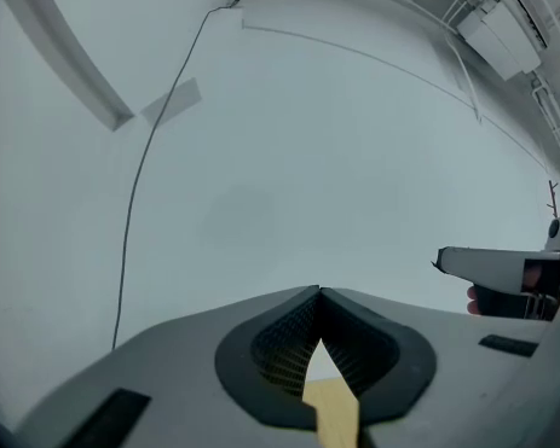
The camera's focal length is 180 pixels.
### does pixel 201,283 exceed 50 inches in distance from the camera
nope

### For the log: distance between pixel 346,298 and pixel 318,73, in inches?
about 32.0 inches

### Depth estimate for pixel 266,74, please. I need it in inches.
about 21.9 inches

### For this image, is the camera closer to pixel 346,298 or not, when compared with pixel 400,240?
yep

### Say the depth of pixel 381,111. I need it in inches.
about 22.9 inches

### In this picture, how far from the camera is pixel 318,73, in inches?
about 22.6 inches

